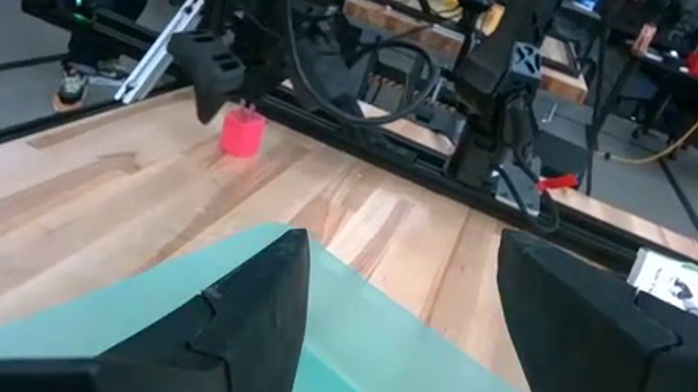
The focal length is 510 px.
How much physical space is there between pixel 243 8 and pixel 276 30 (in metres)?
0.031

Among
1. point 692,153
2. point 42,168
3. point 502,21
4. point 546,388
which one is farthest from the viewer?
point 692,153

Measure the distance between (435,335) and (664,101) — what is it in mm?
4163

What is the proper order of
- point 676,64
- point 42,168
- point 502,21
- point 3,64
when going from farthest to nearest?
point 676,64 → point 3,64 → point 502,21 → point 42,168

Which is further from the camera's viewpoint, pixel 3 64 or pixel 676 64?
pixel 676 64

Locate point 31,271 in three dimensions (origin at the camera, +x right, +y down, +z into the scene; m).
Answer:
(-0.196, 0.046, 0.322)

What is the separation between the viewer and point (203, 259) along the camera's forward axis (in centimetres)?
28.3

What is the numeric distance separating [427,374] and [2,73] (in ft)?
8.259

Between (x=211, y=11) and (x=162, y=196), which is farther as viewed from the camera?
(x=211, y=11)

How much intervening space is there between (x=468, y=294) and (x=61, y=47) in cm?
278.0

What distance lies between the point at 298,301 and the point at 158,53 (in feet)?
1.780

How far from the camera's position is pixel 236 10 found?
41.7cm

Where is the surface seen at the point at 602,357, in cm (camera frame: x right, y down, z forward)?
(3.5, 2.2, 7.0)

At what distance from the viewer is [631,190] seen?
10.285ft

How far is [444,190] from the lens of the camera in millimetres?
569

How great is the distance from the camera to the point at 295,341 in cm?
9.3

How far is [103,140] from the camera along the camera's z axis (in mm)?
472

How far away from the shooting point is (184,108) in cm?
57.7

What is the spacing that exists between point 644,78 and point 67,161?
4.139m

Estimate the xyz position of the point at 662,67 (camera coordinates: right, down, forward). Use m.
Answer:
(2.157, -0.882, 3.366)

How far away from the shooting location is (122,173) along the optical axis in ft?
1.436

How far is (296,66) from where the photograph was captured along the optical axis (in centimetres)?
39.7

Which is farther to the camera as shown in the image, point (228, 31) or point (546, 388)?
point (228, 31)
